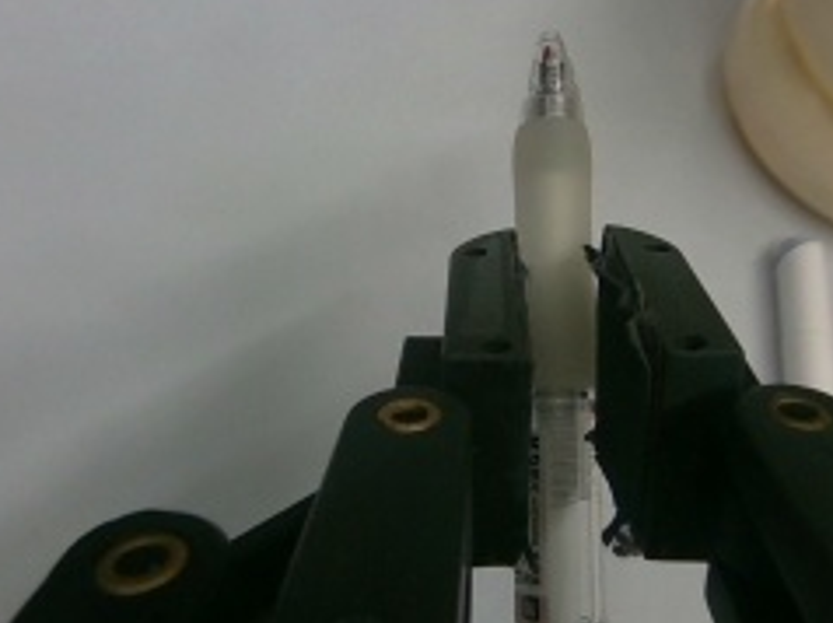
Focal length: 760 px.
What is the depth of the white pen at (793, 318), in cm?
19.0
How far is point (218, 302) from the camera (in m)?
0.174
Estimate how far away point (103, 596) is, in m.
0.054
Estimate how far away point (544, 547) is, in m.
0.082
